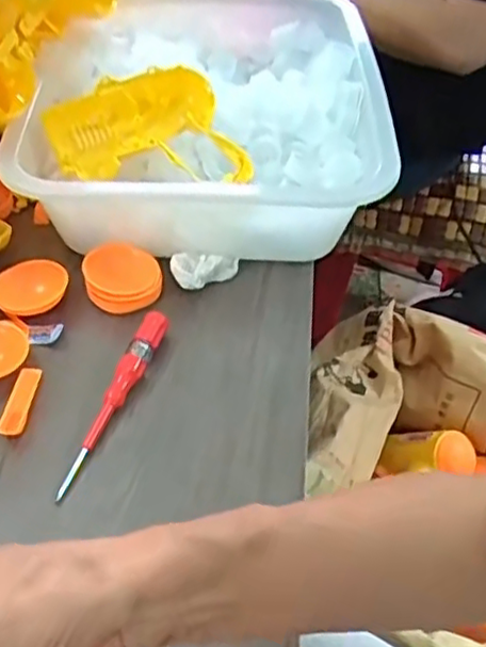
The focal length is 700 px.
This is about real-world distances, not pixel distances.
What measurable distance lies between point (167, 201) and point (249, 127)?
0.472 ft

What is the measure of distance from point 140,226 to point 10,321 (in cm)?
12.0

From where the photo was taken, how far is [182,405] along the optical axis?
47.0 centimetres

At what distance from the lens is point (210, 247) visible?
0.55 m

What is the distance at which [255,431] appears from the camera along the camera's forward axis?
0.46 meters

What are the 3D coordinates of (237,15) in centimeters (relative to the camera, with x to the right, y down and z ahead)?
(-0.7, -33.2, 77.9)

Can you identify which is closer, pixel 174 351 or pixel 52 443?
pixel 52 443

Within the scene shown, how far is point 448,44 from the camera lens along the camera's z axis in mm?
838

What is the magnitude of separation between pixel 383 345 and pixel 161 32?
1.300 ft

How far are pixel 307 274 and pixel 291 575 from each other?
12.68 inches

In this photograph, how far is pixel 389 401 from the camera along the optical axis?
0.76 meters

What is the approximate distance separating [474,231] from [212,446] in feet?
2.40

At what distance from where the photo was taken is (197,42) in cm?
71.7

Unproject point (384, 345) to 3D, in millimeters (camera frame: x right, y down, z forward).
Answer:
(153, 25, 767)

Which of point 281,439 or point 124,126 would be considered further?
point 124,126

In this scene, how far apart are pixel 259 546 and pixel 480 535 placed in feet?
0.38

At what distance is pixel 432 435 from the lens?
0.75m

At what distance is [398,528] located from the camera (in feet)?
1.00

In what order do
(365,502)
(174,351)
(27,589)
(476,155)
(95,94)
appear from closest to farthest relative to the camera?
(27,589)
(365,502)
(174,351)
(95,94)
(476,155)

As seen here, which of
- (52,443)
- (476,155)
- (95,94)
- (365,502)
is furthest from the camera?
(476,155)

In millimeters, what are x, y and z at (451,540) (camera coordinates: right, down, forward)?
(94, 99, 315)

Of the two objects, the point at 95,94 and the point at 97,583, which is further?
the point at 95,94

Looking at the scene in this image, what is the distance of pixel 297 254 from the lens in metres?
0.55
